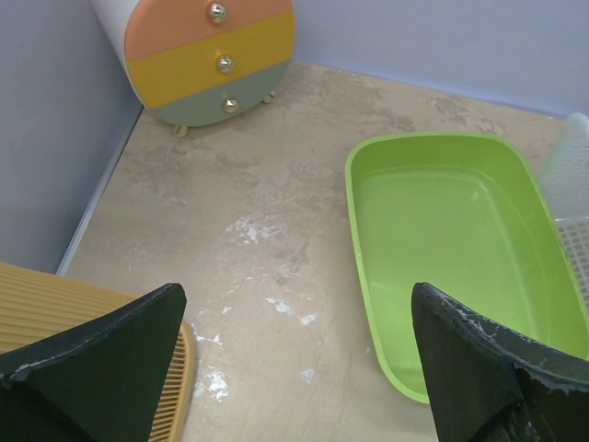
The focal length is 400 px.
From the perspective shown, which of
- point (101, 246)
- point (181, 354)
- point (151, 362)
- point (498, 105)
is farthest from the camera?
point (498, 105)

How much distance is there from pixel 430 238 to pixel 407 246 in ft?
0.131

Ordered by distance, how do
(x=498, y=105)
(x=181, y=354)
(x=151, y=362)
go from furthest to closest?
(x=498, y=105)
(x=181, y=354)
(x=151, y=362)

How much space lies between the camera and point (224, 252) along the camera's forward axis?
55.5 centimetres

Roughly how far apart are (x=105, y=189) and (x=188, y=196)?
11.8cm

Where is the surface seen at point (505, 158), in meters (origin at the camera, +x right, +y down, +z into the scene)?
(0.323, -0.095, 0.584)

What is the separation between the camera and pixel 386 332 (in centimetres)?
52.0

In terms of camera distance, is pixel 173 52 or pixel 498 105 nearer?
pixel 173 52

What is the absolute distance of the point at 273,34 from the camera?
20.78 inches

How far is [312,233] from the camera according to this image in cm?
57.5

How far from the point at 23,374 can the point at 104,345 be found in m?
0.024

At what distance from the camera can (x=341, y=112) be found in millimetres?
672

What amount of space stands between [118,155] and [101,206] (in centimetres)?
8.9

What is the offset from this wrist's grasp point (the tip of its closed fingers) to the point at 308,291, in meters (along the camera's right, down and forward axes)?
(0.018, 0.070, 0.390)

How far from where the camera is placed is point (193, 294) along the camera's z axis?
52.9cm

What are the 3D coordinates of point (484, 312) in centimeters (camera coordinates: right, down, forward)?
(26.7, 12.9, 53.8)

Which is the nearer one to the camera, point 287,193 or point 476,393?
point 476,393

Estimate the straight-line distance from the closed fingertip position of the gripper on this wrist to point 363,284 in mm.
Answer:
328

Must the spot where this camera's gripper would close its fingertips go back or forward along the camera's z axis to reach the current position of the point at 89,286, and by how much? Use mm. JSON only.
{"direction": "forward", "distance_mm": 206}

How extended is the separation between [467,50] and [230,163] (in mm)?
438

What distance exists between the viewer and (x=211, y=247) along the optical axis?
1.830 ft

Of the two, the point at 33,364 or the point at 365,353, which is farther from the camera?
the point at 365,353

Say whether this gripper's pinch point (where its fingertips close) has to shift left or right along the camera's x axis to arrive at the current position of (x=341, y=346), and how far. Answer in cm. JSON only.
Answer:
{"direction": "right", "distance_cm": 6.0}

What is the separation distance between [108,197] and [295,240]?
0.275 metres

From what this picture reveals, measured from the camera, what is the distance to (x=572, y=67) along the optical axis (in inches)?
24.92

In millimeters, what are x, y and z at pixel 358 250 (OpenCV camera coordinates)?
(79, 37, 481)

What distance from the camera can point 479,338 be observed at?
0.089 metres
